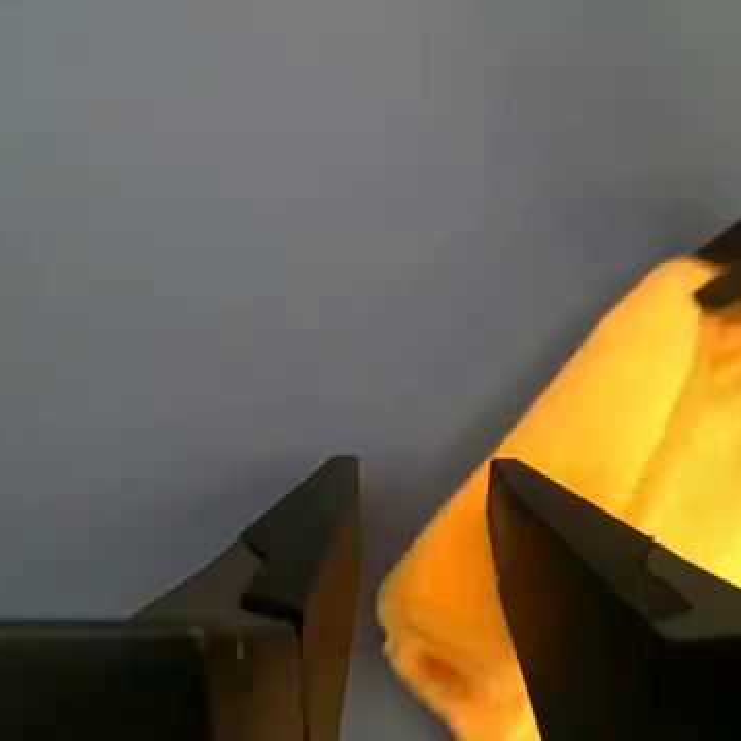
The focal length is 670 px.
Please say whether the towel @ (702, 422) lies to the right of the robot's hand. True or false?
true
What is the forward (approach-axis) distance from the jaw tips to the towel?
approximately 43 mm
